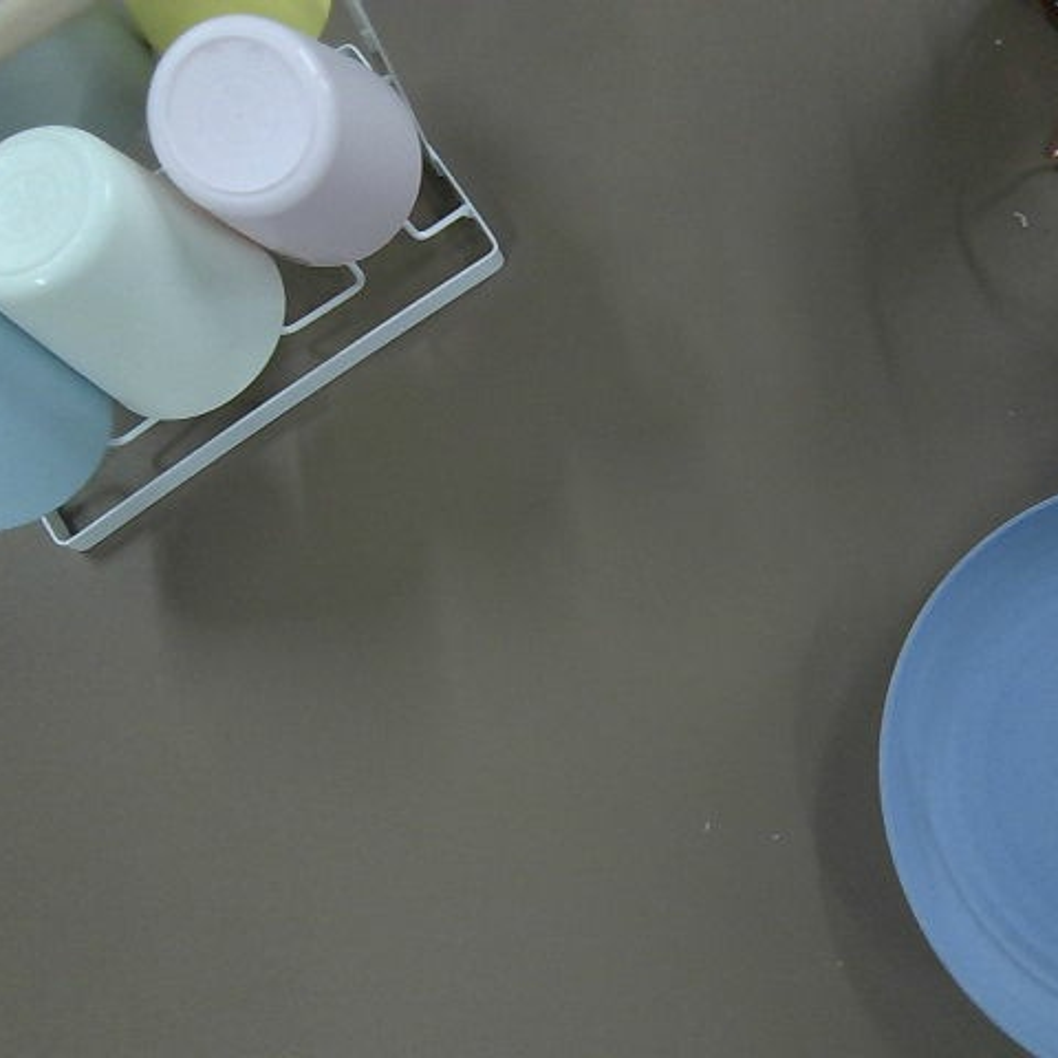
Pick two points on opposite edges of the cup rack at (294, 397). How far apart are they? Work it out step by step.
Actual size ~ 22.5 cm
Opposite edges: (86, 549), (464, 193)
Size in the image = sqrt((464 - 86)**2 + (549 - 193)**2) = 519 px
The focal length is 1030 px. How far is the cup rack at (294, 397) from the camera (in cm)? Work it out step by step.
Distance from the camera = focal length * actual size / size in the image = 1030 * 22.5 / 519 = 44.7 cm
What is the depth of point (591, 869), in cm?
39.6
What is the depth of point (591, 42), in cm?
46.3
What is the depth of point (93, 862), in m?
0.41
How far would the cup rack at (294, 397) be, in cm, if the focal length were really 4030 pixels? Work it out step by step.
Distance from the camera = focal length * actual size / size in the image = 4030 * 22.5 / 519 = 174.7 cm
